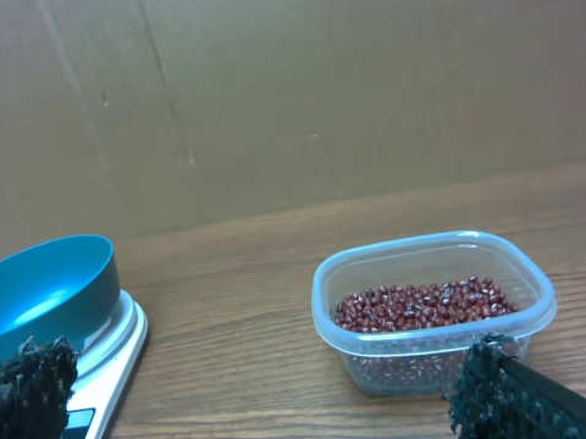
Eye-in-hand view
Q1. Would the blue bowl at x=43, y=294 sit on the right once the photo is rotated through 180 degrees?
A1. yes

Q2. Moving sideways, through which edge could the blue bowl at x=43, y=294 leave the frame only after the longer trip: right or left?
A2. right

